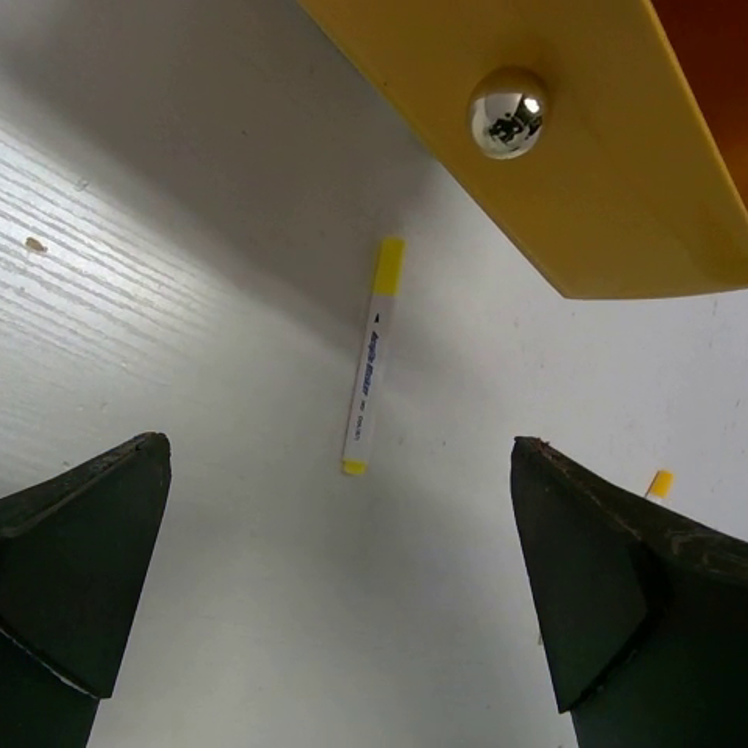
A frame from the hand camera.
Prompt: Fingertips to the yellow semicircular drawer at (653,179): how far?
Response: 12.1 centimeters

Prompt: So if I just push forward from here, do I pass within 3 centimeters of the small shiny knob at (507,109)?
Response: No

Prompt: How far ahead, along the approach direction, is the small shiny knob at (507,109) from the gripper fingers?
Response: 7.4 centimeters

